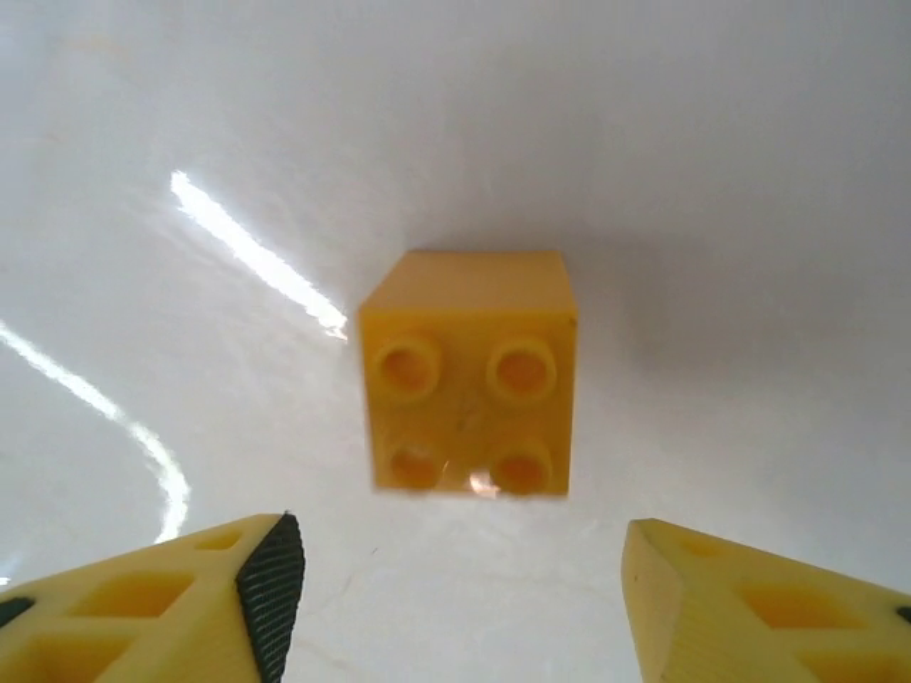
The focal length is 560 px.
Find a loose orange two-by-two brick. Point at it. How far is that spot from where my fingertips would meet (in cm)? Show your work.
Where the fingertips would meet: at (460, 541), depth ≈ 9.4 cm
Loose orange two-by-two brick: at (470, 373), depth ≈ 8.0 cm
Forward = object depth - fingertip depth = 8.0 - 9.4 = -1.4 cm
Right of the fingertips ≈ 0.1 cm
Down from the fingertips ≈ -2.9 cm
Total distance = sqrt(forward^2 + right^2 + down^2) = sqrt((-1.4)^2 + 0.1^2 + (-2.9)^2) = 3.2 cm
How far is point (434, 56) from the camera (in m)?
0.101
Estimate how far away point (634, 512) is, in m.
0.132
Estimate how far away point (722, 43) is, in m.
0.095
